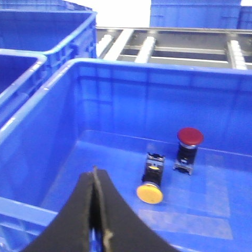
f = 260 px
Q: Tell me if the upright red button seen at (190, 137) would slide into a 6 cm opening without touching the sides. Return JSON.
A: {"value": true}
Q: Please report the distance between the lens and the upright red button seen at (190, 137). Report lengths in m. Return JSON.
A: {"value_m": 0.407}
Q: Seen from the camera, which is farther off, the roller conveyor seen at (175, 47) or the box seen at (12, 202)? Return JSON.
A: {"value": "roller conveyor"}
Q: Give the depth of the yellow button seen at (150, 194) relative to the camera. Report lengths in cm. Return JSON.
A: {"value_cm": 39.5}
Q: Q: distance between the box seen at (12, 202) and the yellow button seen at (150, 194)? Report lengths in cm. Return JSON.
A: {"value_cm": 23.7}
